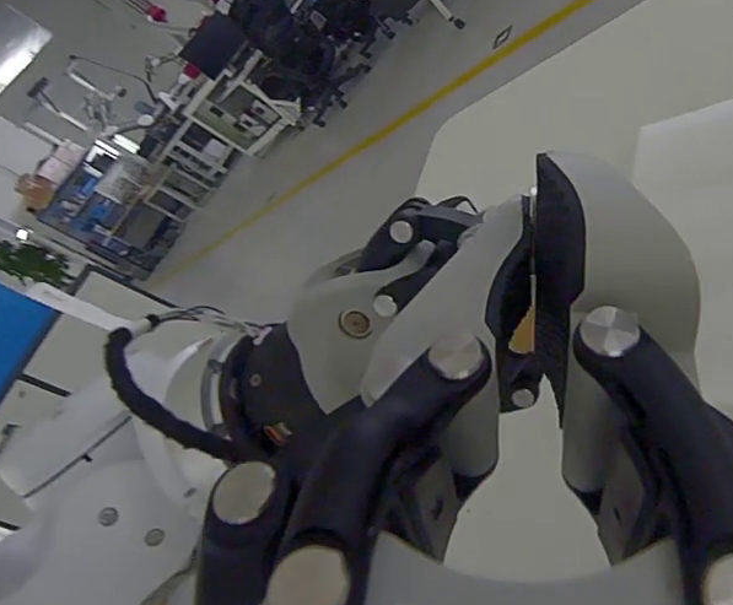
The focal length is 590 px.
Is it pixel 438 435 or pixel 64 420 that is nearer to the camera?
pixel 438 435

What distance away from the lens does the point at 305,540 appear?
0.241ft

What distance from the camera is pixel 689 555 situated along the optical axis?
6.2cm

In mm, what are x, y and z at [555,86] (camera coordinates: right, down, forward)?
(181, -209, 526)

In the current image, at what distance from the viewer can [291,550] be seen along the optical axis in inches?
2.89

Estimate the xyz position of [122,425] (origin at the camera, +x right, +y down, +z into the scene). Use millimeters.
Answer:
(-97, 47, 273)

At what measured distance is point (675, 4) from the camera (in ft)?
1.380

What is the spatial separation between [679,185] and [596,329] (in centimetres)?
30.8

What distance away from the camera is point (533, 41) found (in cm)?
232.8

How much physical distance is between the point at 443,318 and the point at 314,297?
0.124 m

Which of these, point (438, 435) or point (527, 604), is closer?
point (527, 604)

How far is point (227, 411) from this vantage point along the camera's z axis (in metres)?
0.249

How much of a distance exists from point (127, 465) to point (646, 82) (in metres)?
0.416

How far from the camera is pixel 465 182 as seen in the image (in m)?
0.589

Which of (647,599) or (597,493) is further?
(597,493)

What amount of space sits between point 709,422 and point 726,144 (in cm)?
31.9

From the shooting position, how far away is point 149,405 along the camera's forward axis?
0.197 metres

